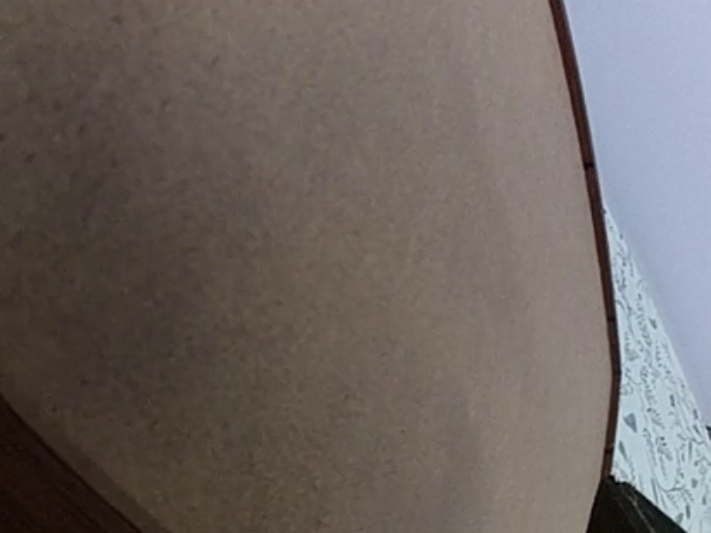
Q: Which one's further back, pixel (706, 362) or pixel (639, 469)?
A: pixel (706, 362)
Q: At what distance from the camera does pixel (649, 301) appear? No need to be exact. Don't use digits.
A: sixty-one centimetres
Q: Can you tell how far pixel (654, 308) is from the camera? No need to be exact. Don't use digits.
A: sixty-two centimetres
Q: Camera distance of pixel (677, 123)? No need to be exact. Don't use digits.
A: fifty-five centimetres
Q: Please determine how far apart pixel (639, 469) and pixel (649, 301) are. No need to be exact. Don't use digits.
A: twenty-two centimetres
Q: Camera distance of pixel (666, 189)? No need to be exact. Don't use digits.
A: fifty-nine centimetres
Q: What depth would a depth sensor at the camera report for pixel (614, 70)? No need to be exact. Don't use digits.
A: fifty-six centimetres
